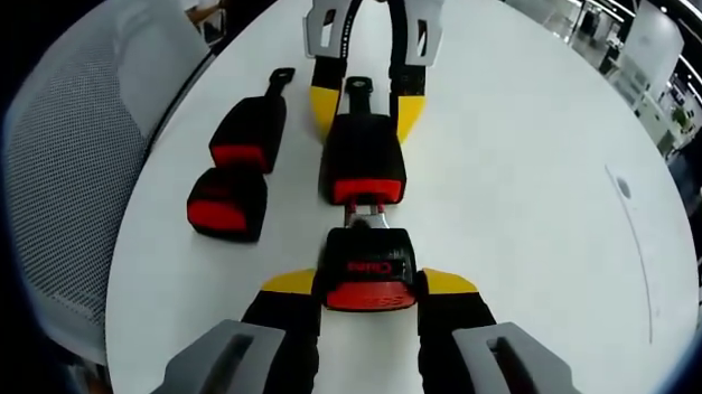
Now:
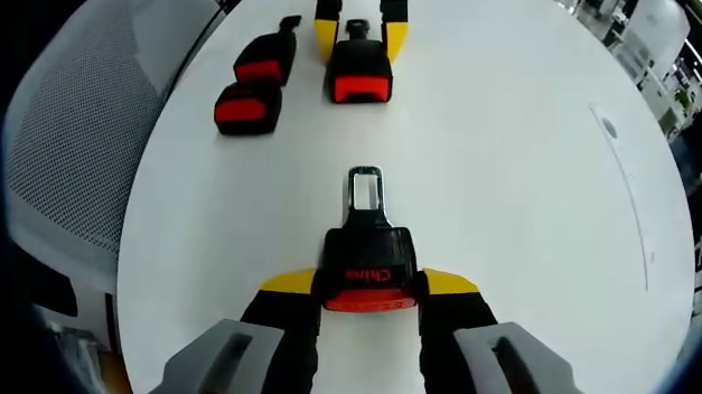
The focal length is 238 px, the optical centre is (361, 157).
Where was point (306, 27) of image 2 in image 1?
[299, 88]
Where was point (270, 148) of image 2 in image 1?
[255, 259]
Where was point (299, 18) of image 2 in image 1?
[292, 72]
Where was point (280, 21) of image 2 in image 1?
[270, 75]
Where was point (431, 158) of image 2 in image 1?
hidden
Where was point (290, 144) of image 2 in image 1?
[278, 258]
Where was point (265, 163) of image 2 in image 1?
[250, 279]
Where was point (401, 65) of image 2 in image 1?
[412, 145]
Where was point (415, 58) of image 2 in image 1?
[428, 134]
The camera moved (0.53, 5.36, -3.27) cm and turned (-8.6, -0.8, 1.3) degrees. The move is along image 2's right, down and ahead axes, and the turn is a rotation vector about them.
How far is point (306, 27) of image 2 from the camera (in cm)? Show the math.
In image 1: (299, 88)
Lens distortion: too large to triangulate
Depth ≈ 27.1 cm
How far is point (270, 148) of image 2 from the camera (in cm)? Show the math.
In image 1: (255, 259)
Lens distortion: too large to triangulate
Depth ≈ 17.4 cm
